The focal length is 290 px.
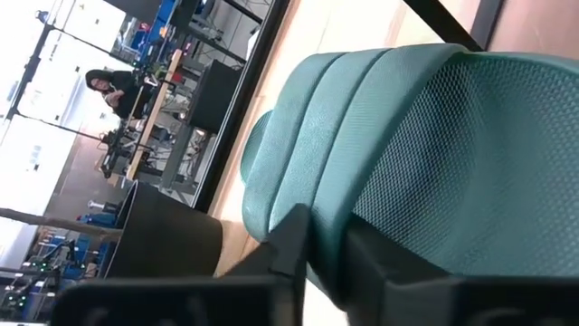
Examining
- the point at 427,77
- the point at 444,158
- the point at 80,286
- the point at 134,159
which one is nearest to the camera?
the point at 80,286

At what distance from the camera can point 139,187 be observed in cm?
29.0

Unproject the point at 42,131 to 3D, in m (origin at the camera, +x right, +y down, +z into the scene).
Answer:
(-2.771, -0.376, 3.227)

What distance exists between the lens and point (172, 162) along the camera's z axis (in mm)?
3064

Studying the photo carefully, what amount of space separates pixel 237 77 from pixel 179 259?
2.63 m

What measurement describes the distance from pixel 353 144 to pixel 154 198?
261mm

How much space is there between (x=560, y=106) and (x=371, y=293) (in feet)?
0.25

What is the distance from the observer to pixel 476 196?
96 mm

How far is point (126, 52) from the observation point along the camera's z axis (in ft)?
10.93

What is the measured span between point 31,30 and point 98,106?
889 mm

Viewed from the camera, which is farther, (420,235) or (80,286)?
(420,235)

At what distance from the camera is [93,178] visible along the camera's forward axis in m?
3.68

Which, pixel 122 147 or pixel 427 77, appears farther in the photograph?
pixel 122 147

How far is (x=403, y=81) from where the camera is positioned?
0.280ft

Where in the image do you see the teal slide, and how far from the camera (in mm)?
[425,154], 106 mm

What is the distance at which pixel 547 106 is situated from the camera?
0.08m

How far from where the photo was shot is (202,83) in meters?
2.58

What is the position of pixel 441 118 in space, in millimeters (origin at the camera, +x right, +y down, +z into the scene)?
(53, -17, 103)
